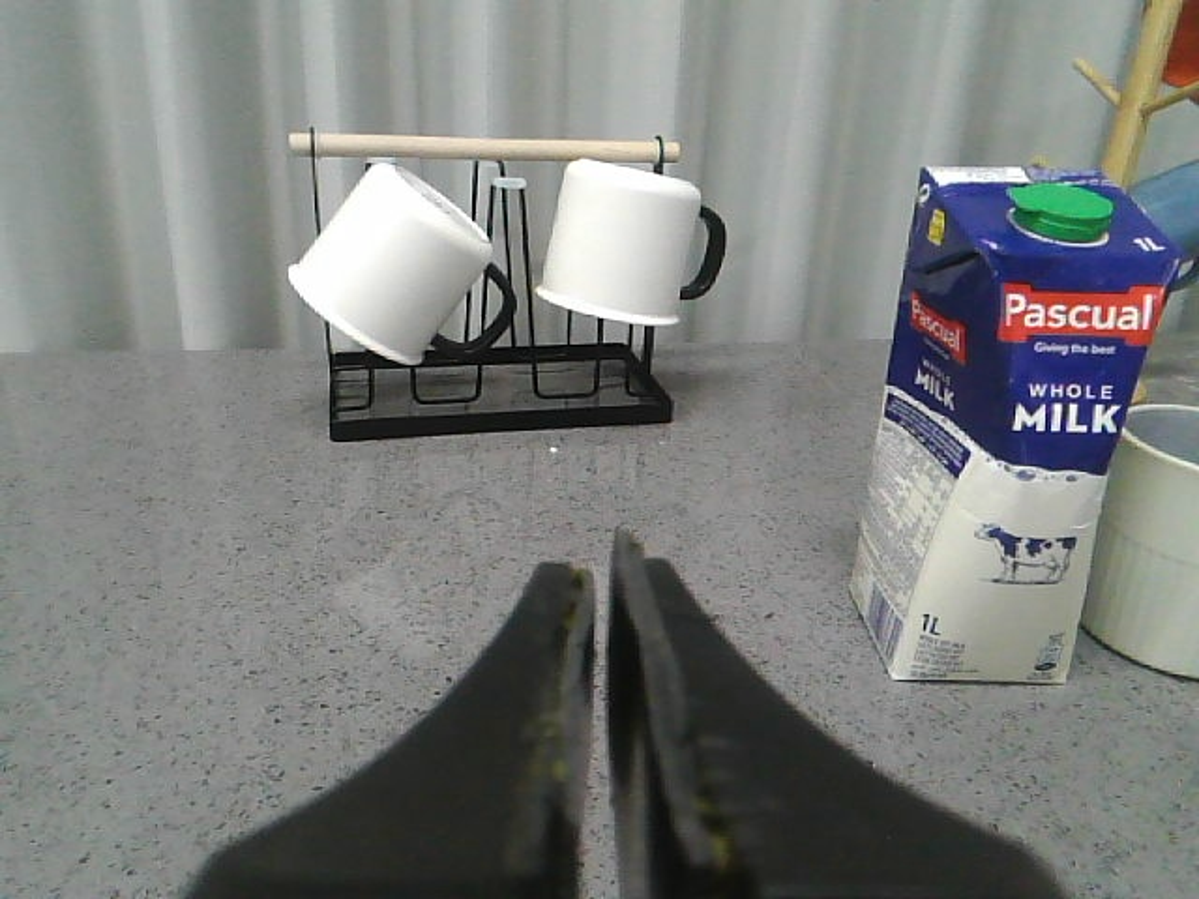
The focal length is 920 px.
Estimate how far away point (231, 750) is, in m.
0.338
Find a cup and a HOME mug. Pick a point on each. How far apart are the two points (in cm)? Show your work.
Cup: pixel (622, 229), depth: about 54.3 cm
HOME mug: pixel (398, 257), depth: about 51.6 cm
Difference across the image: about 12.8 cm
Depth difference = 54.3 - 51.6 = 2.7 cm
Total distance = sqrt(difference across the image^2 + depth difference^2) = sqrt(12.8^2 + 2.7^2) = 13.1 cm
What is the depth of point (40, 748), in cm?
33.4
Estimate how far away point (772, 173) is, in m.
0.761
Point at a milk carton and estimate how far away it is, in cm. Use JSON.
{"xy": [1038, 270], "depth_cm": 31.0}
